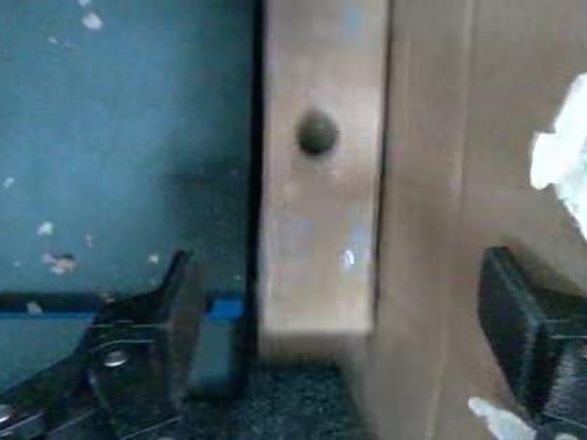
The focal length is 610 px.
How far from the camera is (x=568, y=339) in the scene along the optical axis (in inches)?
4.43

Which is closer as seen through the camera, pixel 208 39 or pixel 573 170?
pixel 573 170

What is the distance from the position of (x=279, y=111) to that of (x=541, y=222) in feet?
0.45

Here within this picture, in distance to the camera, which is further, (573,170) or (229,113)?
(229,113)

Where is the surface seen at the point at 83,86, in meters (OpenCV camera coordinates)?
(-0.094, -0.060, 0.277)

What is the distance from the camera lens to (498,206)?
0.558ft

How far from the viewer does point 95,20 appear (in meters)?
0.27

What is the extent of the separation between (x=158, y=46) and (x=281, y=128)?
0.230ft

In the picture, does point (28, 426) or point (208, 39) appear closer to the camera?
point (28, 426)

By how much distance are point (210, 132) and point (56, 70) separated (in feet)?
0.24

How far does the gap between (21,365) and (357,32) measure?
0.21 metres

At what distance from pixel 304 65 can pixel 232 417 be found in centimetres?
15.4

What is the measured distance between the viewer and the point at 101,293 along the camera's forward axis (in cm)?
29.3

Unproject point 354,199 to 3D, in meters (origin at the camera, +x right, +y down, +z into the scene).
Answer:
(0.027, -0.009, 0.268)

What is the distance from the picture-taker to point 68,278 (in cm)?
29.0

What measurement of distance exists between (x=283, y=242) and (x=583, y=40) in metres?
0.16

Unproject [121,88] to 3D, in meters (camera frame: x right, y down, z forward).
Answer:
(-0.078, -0.060, 0.279)

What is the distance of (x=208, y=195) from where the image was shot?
11.50 inches

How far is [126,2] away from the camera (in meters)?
0.27

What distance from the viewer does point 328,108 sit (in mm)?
260

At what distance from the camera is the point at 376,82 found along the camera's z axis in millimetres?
259
